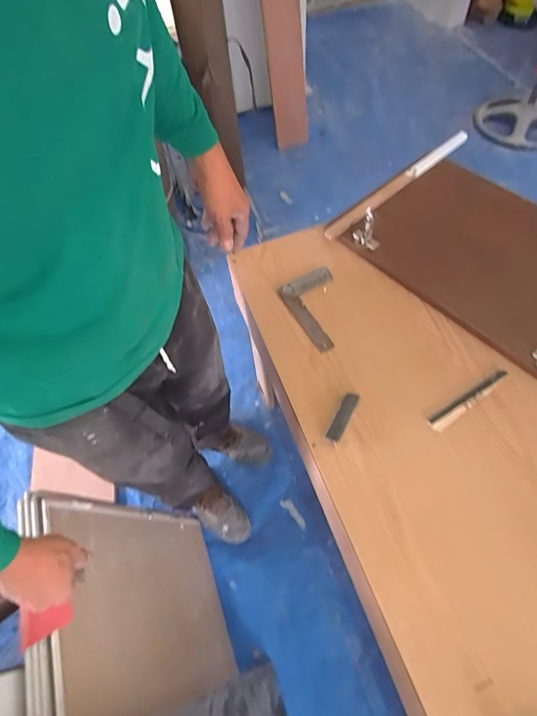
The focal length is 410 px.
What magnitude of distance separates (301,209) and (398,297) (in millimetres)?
1246

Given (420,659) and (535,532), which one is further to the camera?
(535,532)

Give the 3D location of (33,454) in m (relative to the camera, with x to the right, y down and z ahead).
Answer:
(-0.808, 0.332, 1.401)

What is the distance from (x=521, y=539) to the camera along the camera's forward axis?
2.072ft

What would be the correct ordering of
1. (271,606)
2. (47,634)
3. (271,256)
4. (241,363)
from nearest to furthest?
(47,634)
(271,256)
(271,606)
(241,363)

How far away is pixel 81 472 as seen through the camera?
1.45 m

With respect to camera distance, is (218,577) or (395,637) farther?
(218,577)

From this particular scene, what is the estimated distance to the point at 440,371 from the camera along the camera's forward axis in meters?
0.82

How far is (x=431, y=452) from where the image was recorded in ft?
2.34

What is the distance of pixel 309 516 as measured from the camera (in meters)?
1.25

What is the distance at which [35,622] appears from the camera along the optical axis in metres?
0.63

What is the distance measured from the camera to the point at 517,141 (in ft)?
6.88

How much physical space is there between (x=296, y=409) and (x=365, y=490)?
7.30 inches

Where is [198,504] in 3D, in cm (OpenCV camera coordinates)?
(-20.7, 43.0, 119.1)

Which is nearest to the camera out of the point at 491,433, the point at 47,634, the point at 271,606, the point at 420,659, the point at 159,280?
the point at 159,280

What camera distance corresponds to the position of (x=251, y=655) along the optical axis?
1.07 meters

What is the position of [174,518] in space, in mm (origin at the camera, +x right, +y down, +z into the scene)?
(-261, 446, 1129)

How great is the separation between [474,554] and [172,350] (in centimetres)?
56.5

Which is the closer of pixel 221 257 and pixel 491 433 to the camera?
pixel 491 433

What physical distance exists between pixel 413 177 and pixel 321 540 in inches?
40.53

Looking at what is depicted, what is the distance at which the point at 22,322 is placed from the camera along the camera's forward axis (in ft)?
1.07

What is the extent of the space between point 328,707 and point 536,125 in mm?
2701

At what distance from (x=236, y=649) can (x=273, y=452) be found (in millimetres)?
550
